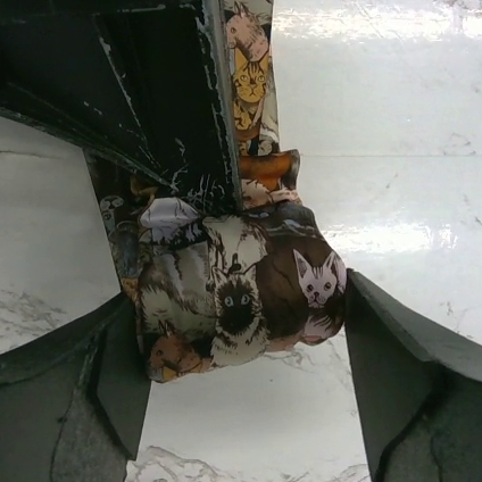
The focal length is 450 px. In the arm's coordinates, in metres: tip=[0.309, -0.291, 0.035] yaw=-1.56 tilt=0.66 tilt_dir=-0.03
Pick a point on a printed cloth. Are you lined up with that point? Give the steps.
Printed cloth: pixel (231, 289)
Where the gripper would land if it went straight down: (251, 284)
Offset right in the image ≈ -0.006 m
Offset up in the image ≈ 0.009 m
Image right, in the arm's axes = (cos(yaw), sin(yaw)) = (cos(-1.56), sin(-1.56)) = (0.011, -1.000)
Image up, in the arm's axes = (-sin(yaw), cos(yaw)) = (1.000, 0.011)
Move = offset right × image right + offset up × image up = -0.006 × (0.011, -1.000) + 0.009 × (1.000, 0.011) = (0.009, 0.006) m
Target = tip + move = (0.309, -0.291) + (0.009, 0.006) = (0.318, -0.285) m
Length of the move = √(0.009² + 0.006²) = 0.011 m
Lined up (within 0.02 m)? 0.011 < 0.02, so yes
